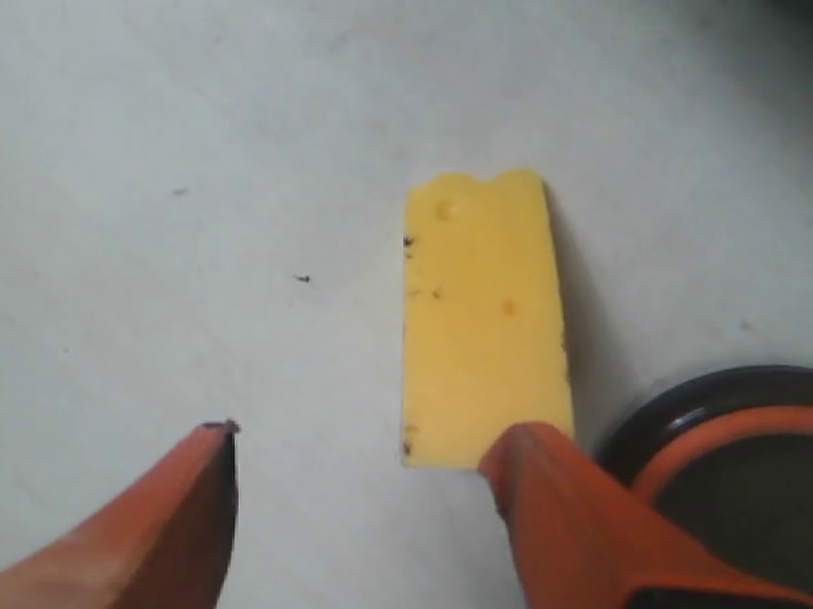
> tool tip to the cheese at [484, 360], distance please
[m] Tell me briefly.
The distance from the fingertips to the cheese at [484, 360] is 0.032 m.
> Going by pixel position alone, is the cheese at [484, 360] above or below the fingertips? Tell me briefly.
The cheese at [484, 360] appears above the fingertips in the picture.
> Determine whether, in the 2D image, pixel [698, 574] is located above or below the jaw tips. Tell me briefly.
In the 2D image, pixel [698, 574] is below the jaw tips.
